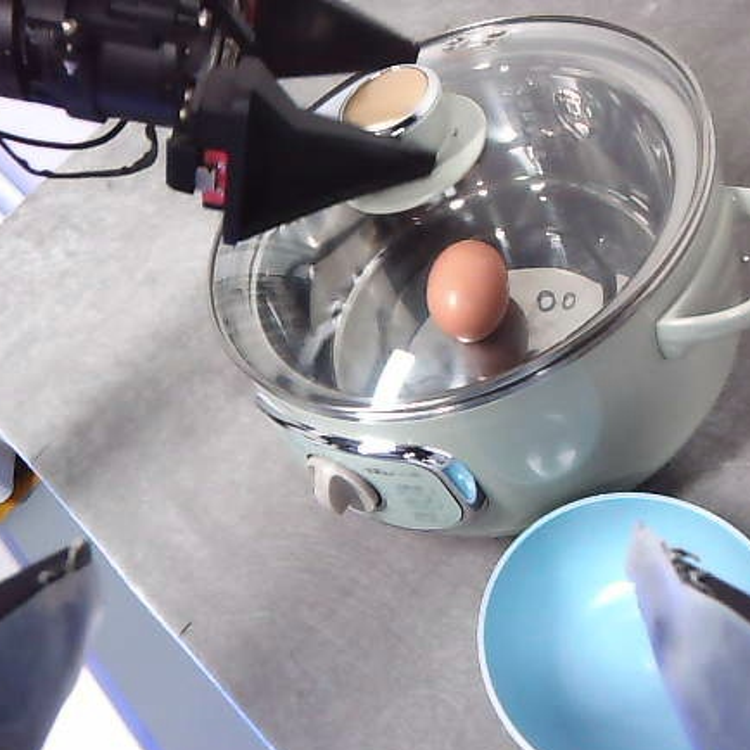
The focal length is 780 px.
Judging by the image, how wide do you think the brown egg is?
0.041m.

Which one is more in the foreground, the lid or the steamer?
The steamer.

